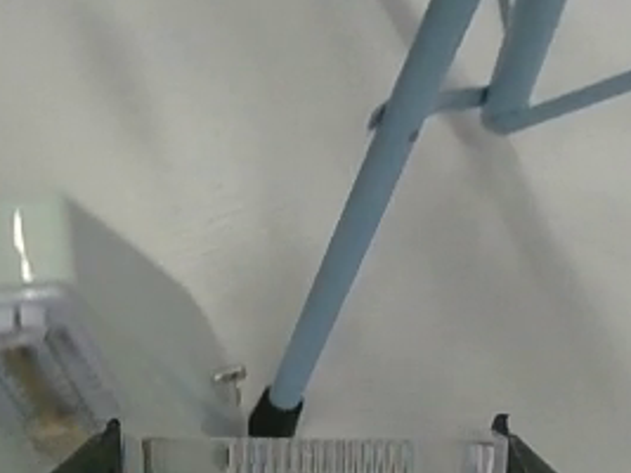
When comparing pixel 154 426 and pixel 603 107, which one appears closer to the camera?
pixel 154 426

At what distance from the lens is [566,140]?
456mm

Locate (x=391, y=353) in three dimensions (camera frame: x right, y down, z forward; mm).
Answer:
(33, 52, 406)

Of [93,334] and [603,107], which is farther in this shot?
[603,107]

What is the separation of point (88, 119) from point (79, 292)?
0.264m

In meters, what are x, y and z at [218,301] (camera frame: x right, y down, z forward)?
(-0.043, 0.030, 0.417)

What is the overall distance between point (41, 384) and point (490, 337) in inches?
9.10

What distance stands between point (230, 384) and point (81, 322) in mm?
181

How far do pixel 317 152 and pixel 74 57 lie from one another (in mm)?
132

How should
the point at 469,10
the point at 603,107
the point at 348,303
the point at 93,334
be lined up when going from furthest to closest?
the point at 603,107
the point at 348,303
the point at 469,10
the point at 93,334

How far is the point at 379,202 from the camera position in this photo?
0.999ft

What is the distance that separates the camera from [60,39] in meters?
0.481

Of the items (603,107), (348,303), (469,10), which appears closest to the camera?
(469,10)

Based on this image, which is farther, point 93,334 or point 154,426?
point 154,426

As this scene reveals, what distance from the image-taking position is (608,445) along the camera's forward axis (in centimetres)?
38.8

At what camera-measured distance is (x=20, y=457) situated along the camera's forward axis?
261 mm

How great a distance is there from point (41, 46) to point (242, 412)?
0.711 ft

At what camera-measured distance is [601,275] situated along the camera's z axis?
42.3 cm

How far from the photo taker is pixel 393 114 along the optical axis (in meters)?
0.287

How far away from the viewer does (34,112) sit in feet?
1.515

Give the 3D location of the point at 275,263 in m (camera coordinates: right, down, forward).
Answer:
(-0.018, 0.013, 0.426)

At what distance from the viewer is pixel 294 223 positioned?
43.5 centimetres

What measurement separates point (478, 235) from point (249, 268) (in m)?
0.107
